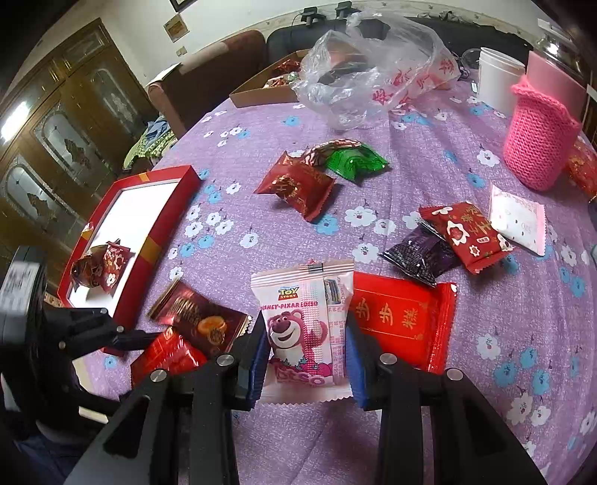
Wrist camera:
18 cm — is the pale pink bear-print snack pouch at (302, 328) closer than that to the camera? Yep
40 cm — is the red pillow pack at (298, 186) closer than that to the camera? Yep
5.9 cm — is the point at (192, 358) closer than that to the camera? Nope
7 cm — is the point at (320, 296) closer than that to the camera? Nope
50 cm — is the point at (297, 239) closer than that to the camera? Yep
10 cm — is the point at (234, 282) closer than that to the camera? Nope
